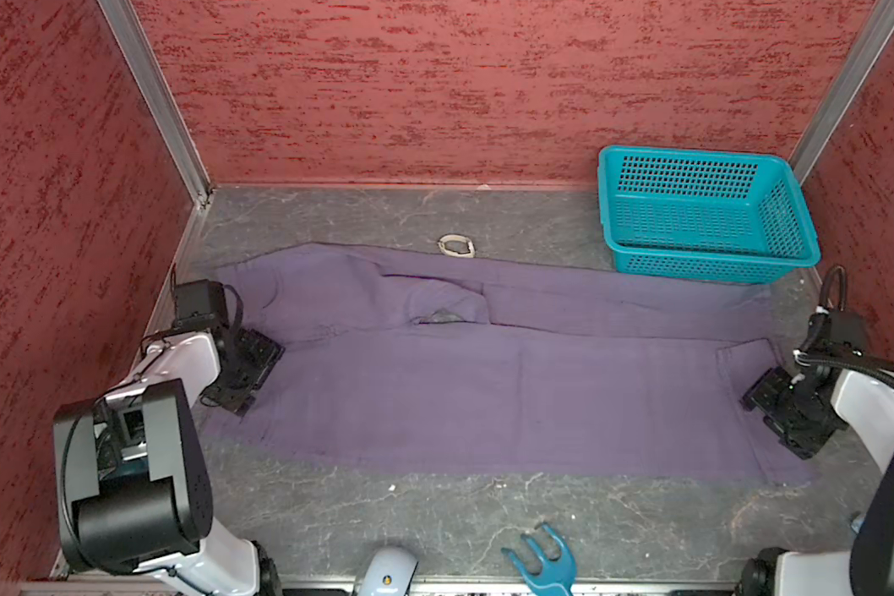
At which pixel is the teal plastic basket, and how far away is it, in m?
(722, 215), 1.202 m
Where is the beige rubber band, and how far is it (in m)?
(456, 248), 1.147 m
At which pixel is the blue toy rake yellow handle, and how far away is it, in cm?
(558, 577), 77.2 cm
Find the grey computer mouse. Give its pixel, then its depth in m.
(384, 581), 0.698 m
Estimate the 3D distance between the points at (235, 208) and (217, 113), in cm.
18.7
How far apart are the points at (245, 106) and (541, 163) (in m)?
0.575
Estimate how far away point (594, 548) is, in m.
0.818
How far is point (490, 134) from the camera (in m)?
1.169
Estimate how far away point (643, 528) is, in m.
0.834
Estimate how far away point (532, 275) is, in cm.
108.5
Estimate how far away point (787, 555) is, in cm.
65.4
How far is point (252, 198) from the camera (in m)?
1.226
